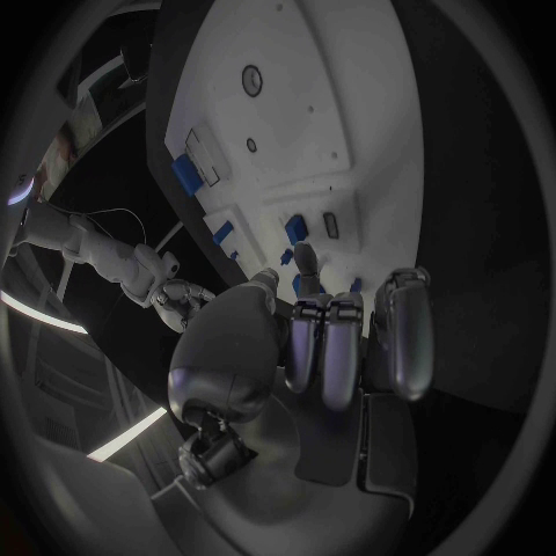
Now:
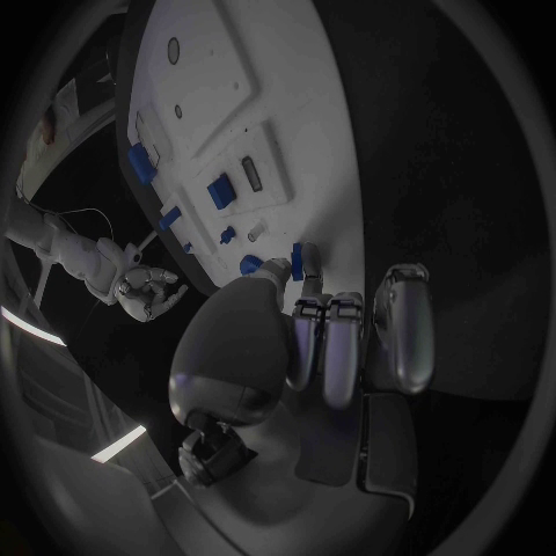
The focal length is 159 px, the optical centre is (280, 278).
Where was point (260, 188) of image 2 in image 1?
[336, 237]
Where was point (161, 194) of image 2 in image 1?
[206, 205]
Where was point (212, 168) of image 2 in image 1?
[286, 207]
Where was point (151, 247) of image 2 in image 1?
[177, 239]
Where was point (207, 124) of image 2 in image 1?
[290, 171]
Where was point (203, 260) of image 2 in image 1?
[245, 266]
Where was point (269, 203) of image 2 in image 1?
[341, 249]
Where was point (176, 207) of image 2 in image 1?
[228, 223]
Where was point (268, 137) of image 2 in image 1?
[354, 206]
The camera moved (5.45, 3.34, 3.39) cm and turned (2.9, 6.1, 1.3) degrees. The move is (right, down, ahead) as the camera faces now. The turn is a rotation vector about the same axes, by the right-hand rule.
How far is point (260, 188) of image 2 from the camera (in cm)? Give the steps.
In image 1: (336, 237)
Lens distortion: too large to triangulate
Depth: about 12.1 cm
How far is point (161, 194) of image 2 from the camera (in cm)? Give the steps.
In image 1: (206, 205)
Lens distortion: too large to triangulate
Depth: about 26.4 cm
